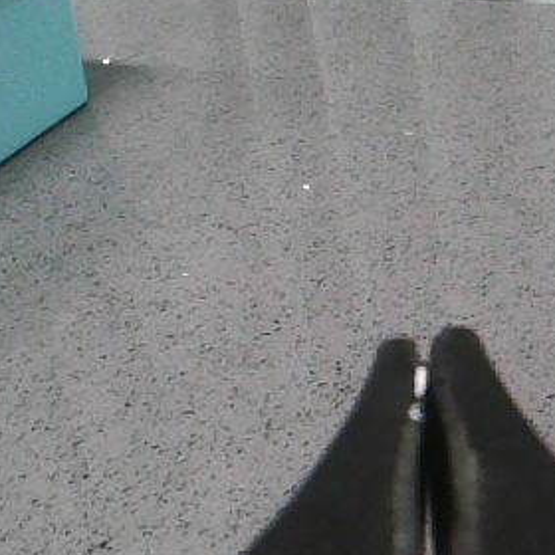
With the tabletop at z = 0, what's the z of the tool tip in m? about 0.192 meters
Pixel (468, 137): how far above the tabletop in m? about 0.000 meters
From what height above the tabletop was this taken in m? about 0.279 meters
